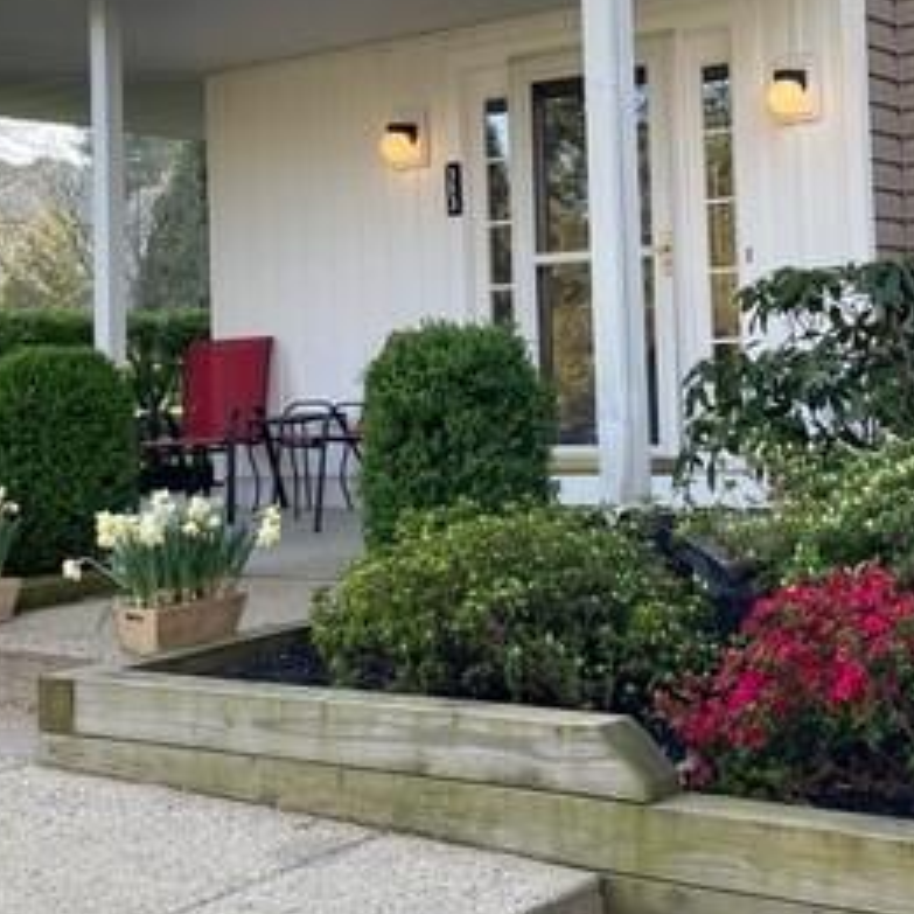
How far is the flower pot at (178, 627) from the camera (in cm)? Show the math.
Endpoints: (114, 630), (243, 613)
Real size ≈ 34.5 cm
Size in pixels = √((243 − 114)² + (630 − 613)²) = 130 px
Focal length ≈ 1560 px
Distance = focal length × real size / size in pixels = 1560 × 34.5 / 130 = 414.0 cm
